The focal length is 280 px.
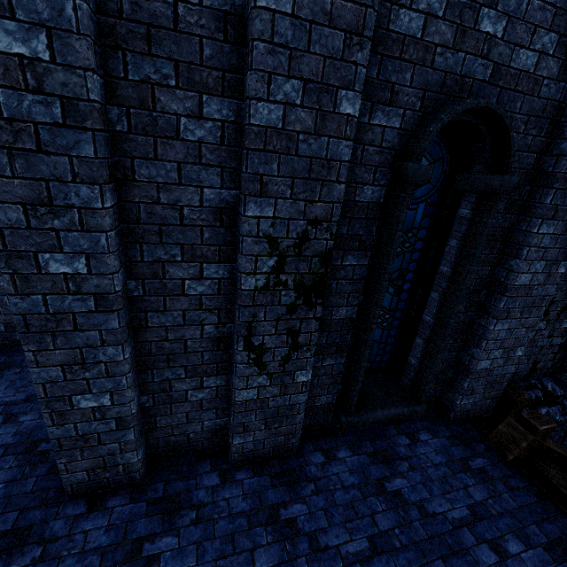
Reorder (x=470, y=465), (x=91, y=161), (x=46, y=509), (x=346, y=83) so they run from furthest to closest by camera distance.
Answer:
(x=470, y=465), (x=46, y=509), (x=346, y=83), (x=91, y=161)

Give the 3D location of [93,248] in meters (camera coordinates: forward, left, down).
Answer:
(2.36, 1.58, -0.29)

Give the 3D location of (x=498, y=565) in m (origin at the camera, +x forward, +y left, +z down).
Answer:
(3.18, -2.41, 3.16)

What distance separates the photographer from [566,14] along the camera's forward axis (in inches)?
117

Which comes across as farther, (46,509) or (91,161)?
(46,509)

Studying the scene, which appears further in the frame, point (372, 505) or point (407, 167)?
point (372, 505)

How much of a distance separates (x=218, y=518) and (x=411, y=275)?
411 cm

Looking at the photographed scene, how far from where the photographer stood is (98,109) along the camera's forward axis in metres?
2.06

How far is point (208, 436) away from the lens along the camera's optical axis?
3949 mm

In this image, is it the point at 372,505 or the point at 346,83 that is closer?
the point at 346,83

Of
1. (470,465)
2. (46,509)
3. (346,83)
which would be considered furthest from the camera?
(470,465)

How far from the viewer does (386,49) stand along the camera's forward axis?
263 centimetres

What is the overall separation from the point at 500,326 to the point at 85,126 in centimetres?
553

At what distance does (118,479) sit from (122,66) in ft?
14.1

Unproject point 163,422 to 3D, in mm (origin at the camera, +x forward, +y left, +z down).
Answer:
(3637, 1540, 1779)

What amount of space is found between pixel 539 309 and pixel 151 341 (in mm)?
5574

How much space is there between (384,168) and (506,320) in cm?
313

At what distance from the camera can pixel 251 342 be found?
3.17m

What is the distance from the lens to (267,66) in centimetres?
219

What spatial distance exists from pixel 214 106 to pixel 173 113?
0.35 metres

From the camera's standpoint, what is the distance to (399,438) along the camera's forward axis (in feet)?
15.0

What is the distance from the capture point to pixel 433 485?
3.94 m

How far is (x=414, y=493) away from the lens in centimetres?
381
